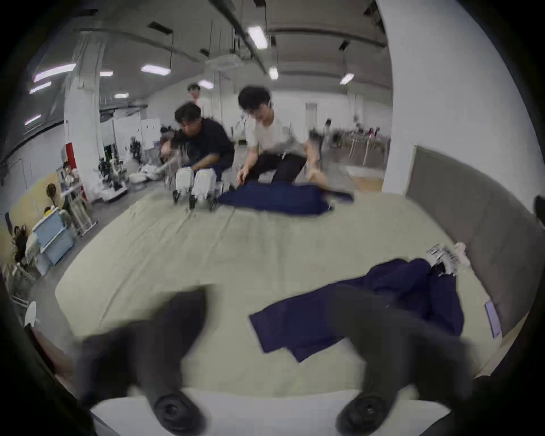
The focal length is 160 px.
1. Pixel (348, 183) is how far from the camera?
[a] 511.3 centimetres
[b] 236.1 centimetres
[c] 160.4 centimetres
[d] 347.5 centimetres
[b] 236.1 centimetres
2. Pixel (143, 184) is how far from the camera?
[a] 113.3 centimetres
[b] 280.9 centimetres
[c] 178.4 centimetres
[b] 280.9 centimetres
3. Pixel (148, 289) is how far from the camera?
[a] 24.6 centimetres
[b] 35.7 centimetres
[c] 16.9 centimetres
[b] 35.7 centimetres
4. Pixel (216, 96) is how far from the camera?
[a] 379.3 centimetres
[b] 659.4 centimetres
[b] 659.4 centimetres
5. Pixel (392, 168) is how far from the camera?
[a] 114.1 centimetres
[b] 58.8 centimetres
[a] 114.1 centimetres
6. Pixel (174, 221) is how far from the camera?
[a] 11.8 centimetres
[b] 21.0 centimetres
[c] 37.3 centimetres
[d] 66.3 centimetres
[d] 66.3 centimetres
